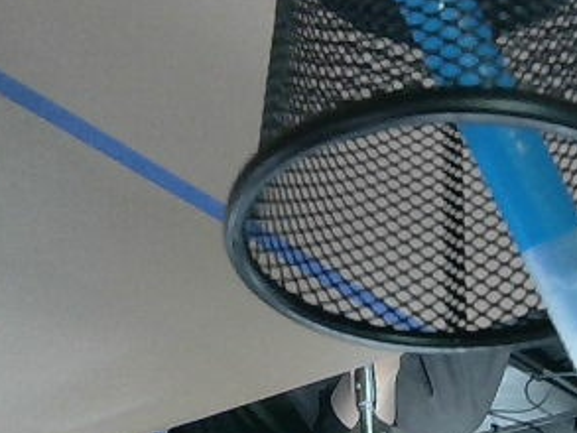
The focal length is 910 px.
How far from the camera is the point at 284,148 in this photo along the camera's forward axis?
0.555 feet

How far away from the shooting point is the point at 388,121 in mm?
164

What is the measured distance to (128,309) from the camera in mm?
420

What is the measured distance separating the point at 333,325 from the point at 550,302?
0.057m

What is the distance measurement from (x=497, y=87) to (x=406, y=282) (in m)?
0.075

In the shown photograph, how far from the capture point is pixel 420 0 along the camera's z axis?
17.8 cm

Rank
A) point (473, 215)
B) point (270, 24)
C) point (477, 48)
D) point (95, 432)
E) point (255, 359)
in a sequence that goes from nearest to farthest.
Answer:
point (477, 48)
point (473, 215)
point (270, 24)
point (255, 359)
point (95, 432)

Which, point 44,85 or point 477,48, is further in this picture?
point 44,85

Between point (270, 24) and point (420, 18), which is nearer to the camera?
point (420, 18)

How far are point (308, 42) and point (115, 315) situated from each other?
0.268m

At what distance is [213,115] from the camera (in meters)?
0.304

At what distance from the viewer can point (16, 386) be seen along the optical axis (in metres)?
0.504

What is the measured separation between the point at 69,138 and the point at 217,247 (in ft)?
0.258

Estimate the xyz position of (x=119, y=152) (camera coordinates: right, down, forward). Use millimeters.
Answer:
(-59, -22, 324)

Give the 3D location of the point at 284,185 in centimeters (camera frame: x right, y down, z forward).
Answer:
(-0.1, -0.7, 20.3)

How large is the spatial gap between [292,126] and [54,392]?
0.378 m

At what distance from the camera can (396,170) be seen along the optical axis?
22.5cm

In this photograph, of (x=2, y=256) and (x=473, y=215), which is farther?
(x=2, y=256)

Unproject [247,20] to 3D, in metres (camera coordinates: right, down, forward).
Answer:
(-0.012, -0.057, 0.268)

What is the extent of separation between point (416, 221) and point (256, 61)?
0.086 m

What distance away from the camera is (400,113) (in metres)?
0.163

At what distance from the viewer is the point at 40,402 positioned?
20.47 inches

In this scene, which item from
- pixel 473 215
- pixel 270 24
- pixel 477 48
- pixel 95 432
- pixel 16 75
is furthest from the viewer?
pixel 95 432
